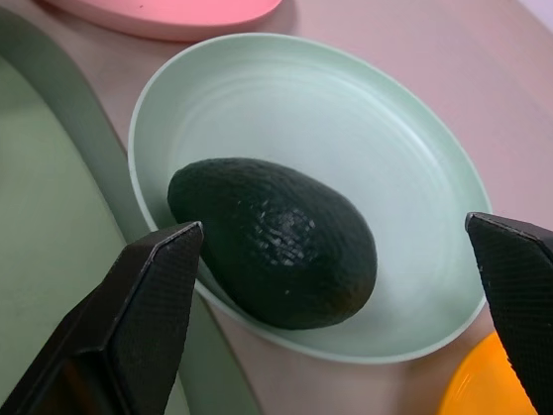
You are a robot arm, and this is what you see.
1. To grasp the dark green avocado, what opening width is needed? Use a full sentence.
The real width of the dark green avocado is roughly 5.6 centimeters.
